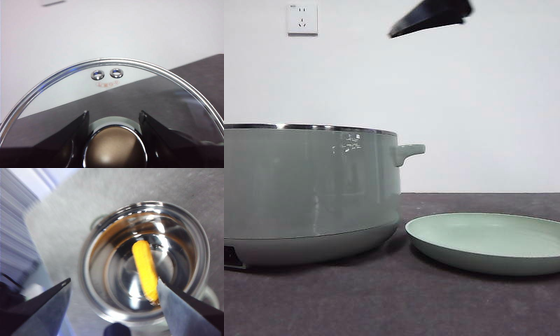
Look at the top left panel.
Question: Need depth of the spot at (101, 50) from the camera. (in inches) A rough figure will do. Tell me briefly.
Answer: Along the camera's viewing axis, the spot at (101, 50) is 30 in out.

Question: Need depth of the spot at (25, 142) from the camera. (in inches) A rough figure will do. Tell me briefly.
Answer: Along the camera's viewing axis, the spot at (25, 142) is 27 in out.

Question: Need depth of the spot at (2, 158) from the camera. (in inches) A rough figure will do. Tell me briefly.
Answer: Along the camera's viewing axis, the spot at (2, 158) is 2 in out.

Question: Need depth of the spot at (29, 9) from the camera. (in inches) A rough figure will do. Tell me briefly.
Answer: Along the camera's viewing axis, the spot at (29, 9) is 25 in out.

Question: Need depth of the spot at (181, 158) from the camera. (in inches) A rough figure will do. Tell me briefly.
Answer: Along the camera's viewing axis, the spot at (181, 158) is 3 in out.

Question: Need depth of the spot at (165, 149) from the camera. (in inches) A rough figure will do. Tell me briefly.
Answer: Along the camera's viewing axis, the spot at (165, 149) is 3 in out.

